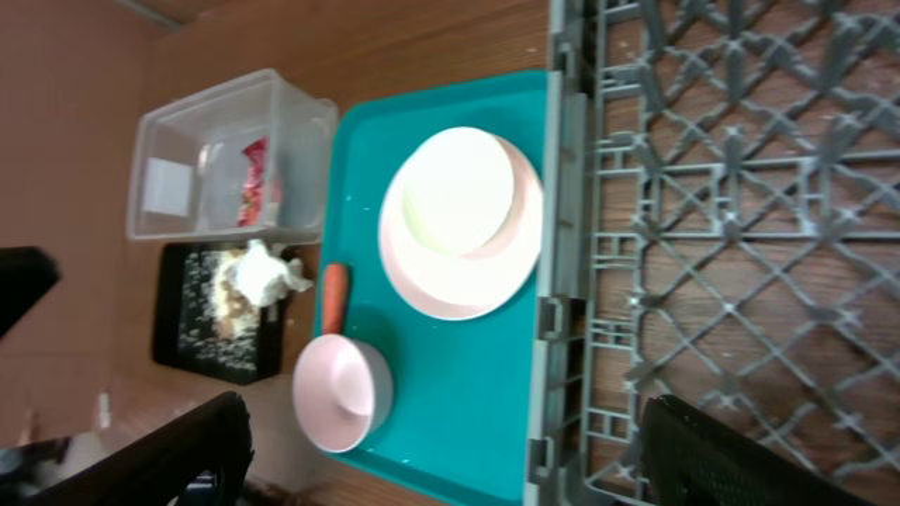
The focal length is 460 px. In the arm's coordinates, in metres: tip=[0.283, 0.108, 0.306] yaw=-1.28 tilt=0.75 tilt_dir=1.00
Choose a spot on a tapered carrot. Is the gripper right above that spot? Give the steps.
Tapered carrot: pixel (335, 294)
Where the gripper would land: (651, 336)
Gap right in the picture ≈ -0.332 m
Gap up in the picture ≈ 0.034 m
Picture right, in the arm's axes = (cos(yaw), sin(yaw)) = (cos(-1.28), sin(-1.28)) = (0.287, -0.958)
Picture up, in the arm's axes = (-sin(yaw), cos(yaw)) = (0.958, 0.287)
Move = gap right × picture right + gap up × picture up = -0.332 × (0.287, -0.958) + 0.034 × (0.958, 0.287) = (-0.063, 0.328) m
New position = tip + move = (0.283, 0.108) + (-0.063, 0.328) = (0.220, 0.436) m
Distance to move = √((-0.063)² + 0.328²) = 0.334 m
Lined up (within 0.02 m)? 0.334 ≥ 0.02, so no
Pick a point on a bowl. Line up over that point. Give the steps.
Bowl: pixel (342, 373)
Where the gripper would land: (651, 336)
Gap right in the picture ≈ -0.322 m
Gap up in the picture ≈ -0.054 m
Picture right, in the arm's axes = (cos(yaw), sin(yaw)) = (cos(-1.28), sin(-1.28)) = (0.287, -0.958)
Picture up, in the arm's axes = (-sin(yaw), cos(yaw)) = (0.958, 0.287)
Move = gap right × picture right + gap up × picture up = -0.322 × (0.287, -0.958) + (-0.054) × (0.958, 0.287) = (-0.144, 0.293) m
New position = tip + move = (0.283, 0.108) + (-0.144, 0.293) = (0.139, 0.401) m
Distance to move = √((-0.144)² + 0.293²) = 0.326 m
Lined up already (within 0.02 m)? 0.326 ≥ 0.02, so no
